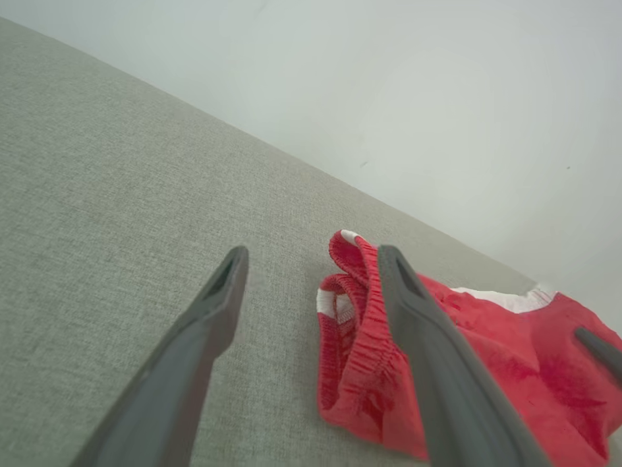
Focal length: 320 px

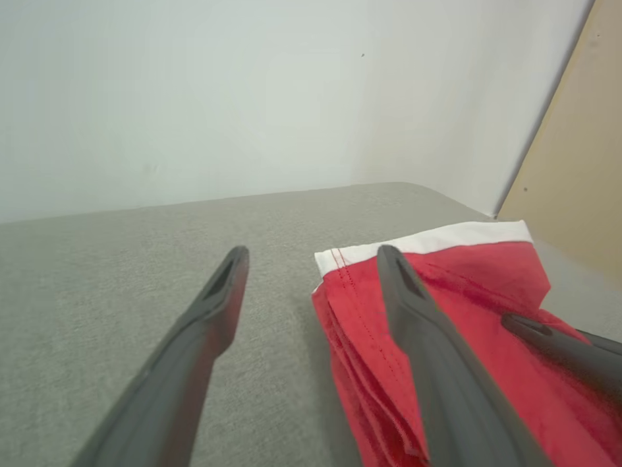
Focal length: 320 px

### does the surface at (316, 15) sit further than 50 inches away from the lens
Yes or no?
no

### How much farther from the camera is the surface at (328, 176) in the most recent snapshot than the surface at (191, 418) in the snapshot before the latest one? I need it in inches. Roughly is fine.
25 inches

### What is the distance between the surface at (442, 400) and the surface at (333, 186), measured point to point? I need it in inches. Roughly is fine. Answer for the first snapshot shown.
14 inches

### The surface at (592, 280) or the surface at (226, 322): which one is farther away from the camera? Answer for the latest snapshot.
the surface at (592, 280)

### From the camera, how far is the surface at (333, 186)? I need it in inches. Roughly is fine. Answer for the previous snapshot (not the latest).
16 inches

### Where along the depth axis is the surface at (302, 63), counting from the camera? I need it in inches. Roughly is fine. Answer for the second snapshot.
22 inches

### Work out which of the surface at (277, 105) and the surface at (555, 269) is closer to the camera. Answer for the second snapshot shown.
the surface at (555, 269)

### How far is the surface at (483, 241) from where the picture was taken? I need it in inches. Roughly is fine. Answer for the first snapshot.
29 inches

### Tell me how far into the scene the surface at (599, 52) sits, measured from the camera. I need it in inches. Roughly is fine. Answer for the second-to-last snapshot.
21 inches

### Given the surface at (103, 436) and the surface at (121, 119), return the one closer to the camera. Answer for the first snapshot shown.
the surface at (103, 436)

